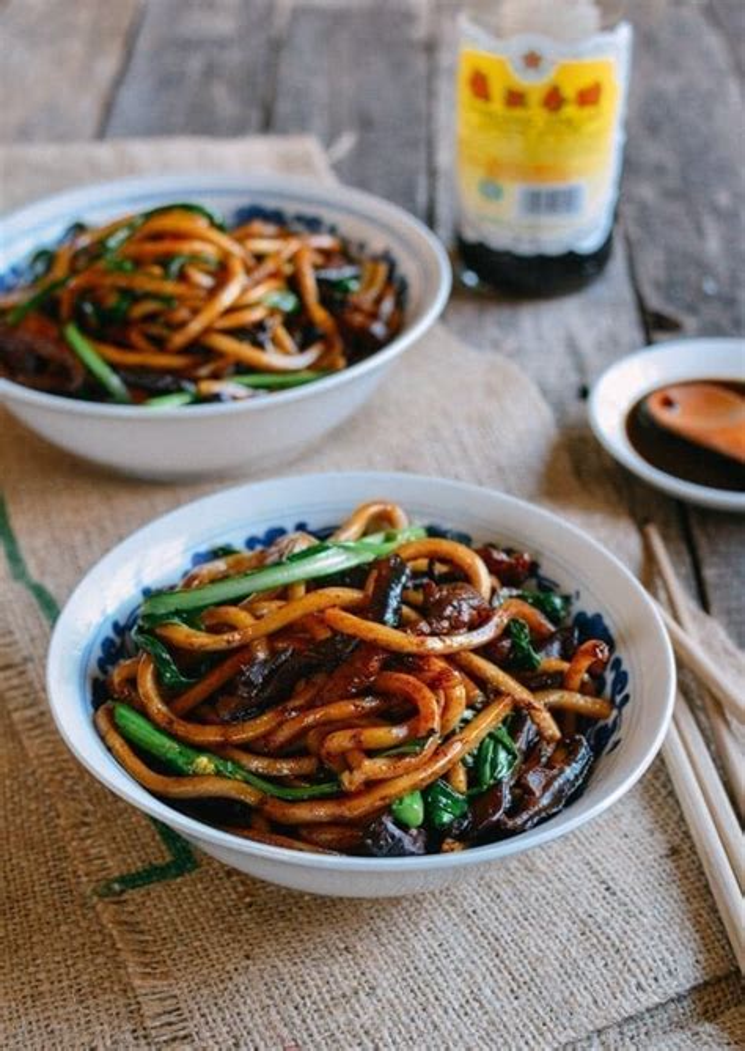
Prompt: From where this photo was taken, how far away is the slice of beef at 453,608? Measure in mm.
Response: 610

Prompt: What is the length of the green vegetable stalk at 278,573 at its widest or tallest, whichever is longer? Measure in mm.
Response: 94

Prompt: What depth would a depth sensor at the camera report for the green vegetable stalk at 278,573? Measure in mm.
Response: 613

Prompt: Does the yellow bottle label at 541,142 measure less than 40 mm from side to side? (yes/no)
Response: no

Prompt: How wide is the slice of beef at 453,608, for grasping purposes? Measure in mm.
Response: 22

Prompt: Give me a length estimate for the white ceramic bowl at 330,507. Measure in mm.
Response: 203

